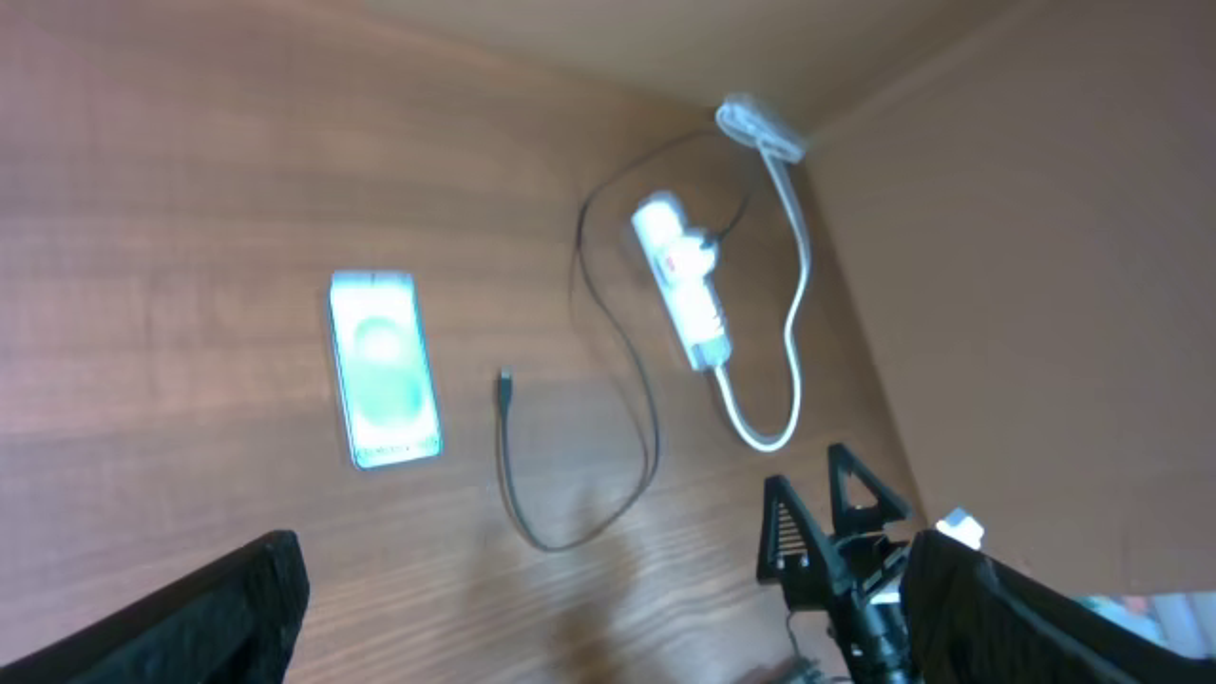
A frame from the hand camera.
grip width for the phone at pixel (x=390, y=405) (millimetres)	71
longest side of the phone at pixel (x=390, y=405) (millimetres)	157
